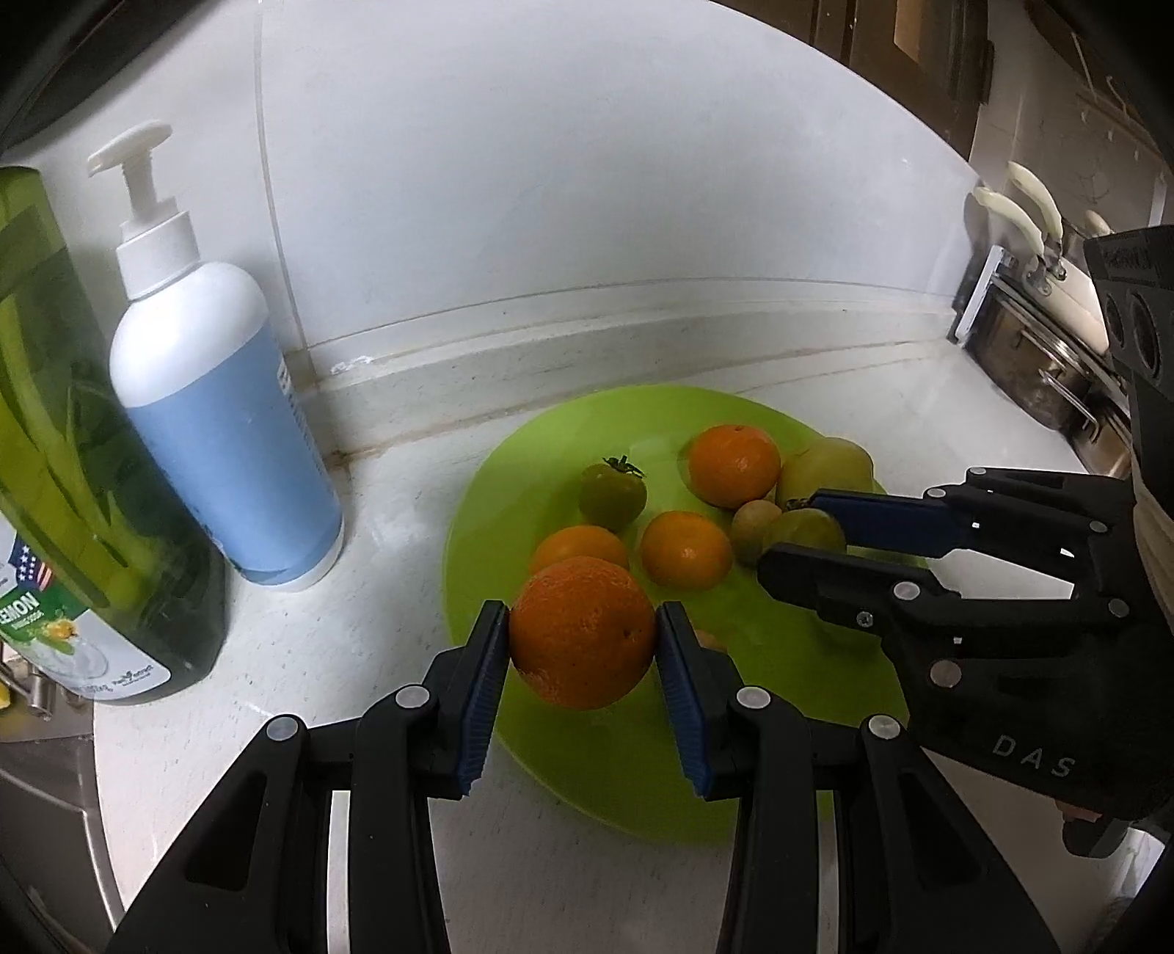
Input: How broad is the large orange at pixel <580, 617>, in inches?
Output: ~1.4 in
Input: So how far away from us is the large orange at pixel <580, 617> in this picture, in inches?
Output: ~4.0 in
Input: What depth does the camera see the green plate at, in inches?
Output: ~4.9 in
